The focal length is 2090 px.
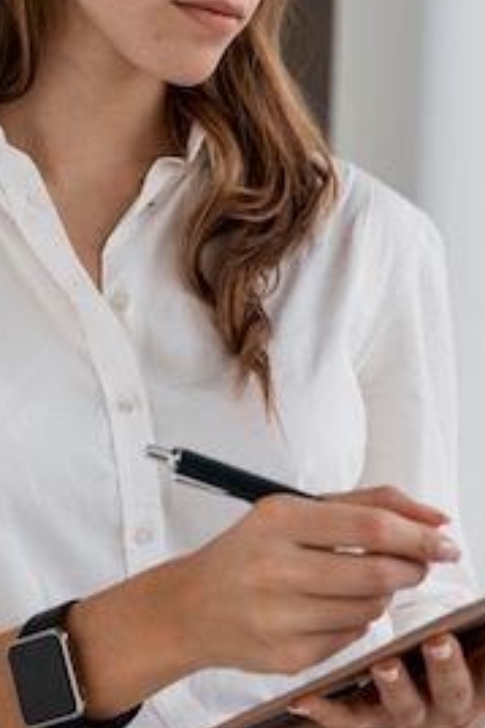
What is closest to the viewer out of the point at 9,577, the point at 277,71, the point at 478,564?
the point at 9,577

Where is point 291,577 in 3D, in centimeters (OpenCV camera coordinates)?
(3, 12, 118)

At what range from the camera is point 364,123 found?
13.8ft

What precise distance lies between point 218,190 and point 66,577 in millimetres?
337

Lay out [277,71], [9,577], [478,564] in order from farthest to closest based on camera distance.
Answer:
[478,564]
[277,71]
[9,577]

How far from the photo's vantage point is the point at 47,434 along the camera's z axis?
4.98 feet

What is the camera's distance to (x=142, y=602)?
128cm

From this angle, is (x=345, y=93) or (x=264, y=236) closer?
(x=264, y=236)

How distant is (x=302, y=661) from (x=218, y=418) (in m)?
0.39

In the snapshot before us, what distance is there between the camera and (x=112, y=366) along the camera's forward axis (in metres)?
1.55

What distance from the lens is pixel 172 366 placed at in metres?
1.60

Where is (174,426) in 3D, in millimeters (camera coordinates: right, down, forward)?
(-51, 47, 1581)

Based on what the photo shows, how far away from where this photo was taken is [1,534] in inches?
58.9

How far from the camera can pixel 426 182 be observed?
13.5ft

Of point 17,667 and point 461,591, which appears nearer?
point 17,667

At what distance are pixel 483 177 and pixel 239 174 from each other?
1.93 meters

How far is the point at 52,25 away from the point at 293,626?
655mm

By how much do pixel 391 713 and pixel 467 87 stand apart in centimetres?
242

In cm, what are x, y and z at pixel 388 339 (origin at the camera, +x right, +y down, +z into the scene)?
(12, -2, 173)

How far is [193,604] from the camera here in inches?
48.8

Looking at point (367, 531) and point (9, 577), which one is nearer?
point (367, 531)

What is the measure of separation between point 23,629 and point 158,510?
0.23 metres

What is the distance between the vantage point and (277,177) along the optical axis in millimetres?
1707
